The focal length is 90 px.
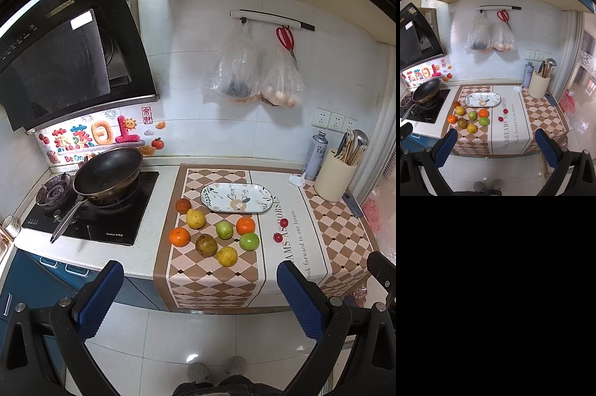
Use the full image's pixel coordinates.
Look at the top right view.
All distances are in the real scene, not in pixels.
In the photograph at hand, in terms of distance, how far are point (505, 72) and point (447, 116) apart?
2.015ft

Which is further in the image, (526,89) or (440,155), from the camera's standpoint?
(526,89)

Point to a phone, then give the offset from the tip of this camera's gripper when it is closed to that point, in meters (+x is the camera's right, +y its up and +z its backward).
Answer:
(551, 101), offset (0.456, 0.017, -0.573)

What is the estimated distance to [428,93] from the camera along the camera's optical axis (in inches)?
27.60

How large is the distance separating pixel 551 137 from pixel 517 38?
30.09 inches

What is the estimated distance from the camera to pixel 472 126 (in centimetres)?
49.4

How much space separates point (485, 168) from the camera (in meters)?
0.913

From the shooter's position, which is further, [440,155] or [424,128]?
[424,128]

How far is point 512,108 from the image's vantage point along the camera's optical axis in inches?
25.82

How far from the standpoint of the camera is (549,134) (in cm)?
49.0

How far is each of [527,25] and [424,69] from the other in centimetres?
104.7

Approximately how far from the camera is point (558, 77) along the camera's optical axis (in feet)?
2.359

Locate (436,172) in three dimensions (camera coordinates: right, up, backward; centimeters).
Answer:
(-4.5, -5.4, -4.0)

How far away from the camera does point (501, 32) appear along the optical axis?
1.689 ft

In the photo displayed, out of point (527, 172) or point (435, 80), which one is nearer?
point (435, 80)

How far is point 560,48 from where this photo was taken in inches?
24.50

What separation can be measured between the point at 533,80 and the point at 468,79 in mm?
590

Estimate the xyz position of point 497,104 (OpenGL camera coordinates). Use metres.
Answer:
(-0.008, -0.049, -0.661)
